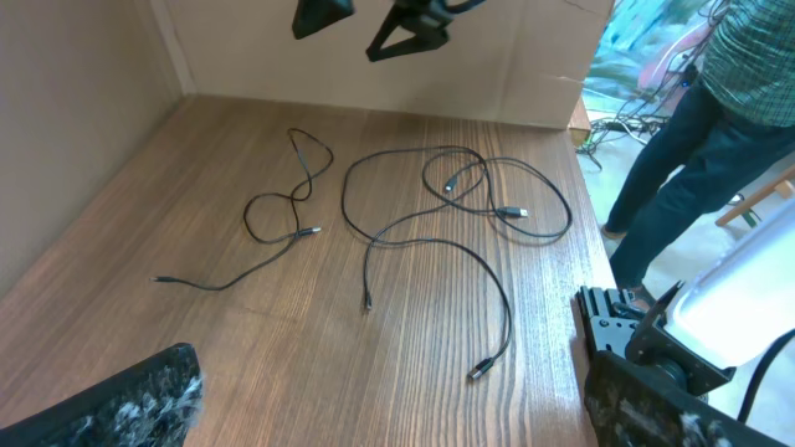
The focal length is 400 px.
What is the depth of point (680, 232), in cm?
125.6
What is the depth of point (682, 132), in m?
1.21
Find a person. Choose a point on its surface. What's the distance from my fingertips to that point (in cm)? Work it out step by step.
Where the fingertips would meet: at (394, 366), depth ≈ 9.5 cm
Person: at (708, 124), depth ≈ 113.5 cm
Ahead = object depth - fingertip depth = 113.5 - 9.5 = 104.0 cm
Right of the fingertips ≈ 88.6 cm
Down from the fingertips ≈ -31.7 cm
Distance = √(ahead² + right² + down²) = √(104.0² + 88.6² + (-31.7)²) = 140.3 cm
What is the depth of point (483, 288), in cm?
54.2
